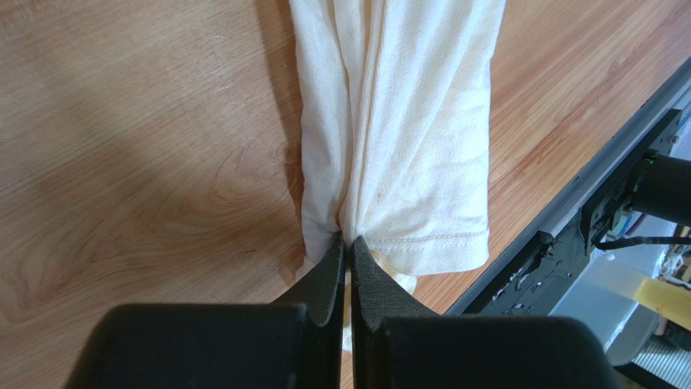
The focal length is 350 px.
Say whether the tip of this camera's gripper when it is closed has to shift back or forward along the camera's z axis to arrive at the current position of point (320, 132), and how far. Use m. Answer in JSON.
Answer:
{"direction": "back", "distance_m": 0.023}

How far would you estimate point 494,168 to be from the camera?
0.706ft

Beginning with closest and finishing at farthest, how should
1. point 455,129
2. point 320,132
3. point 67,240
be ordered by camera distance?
1. point 67,240
2. point 320,132
3. point 455,129

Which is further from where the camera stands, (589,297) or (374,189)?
(589,297)

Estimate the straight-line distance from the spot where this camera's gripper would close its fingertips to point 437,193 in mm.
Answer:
46

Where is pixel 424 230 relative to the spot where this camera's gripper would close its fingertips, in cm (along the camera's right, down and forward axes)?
(3.4, -0.4, 0.9)

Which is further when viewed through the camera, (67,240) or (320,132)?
(320,132)

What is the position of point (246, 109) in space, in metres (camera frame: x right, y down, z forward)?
(-0.033, -0.028, 0.112)

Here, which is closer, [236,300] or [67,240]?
[67,240]

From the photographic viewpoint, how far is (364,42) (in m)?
0.124

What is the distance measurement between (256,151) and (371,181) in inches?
1.79

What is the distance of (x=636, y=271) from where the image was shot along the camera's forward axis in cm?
61.3

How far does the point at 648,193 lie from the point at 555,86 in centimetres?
22.4

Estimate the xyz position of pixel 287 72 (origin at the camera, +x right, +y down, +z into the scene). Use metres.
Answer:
(-0.021, -0.042, 0.116)

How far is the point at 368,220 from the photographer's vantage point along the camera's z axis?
14.5cm

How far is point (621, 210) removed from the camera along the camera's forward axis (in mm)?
368

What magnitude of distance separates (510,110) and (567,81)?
0.066 meters

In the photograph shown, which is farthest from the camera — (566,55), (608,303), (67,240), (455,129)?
(608,303)

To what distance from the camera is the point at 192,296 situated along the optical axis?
12.4cm

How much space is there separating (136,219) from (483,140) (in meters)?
0.143

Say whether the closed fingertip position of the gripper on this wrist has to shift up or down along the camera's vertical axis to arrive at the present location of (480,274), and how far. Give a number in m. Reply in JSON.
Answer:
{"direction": "down", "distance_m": 0.036}

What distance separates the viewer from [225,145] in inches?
4.40

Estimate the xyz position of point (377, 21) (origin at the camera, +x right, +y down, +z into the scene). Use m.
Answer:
(0.009, -0.062, 0.123)

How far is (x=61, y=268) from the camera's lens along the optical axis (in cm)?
9.6

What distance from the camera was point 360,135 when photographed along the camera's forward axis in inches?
5.18

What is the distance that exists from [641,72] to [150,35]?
0.383 m

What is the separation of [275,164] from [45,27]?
0.068 meters
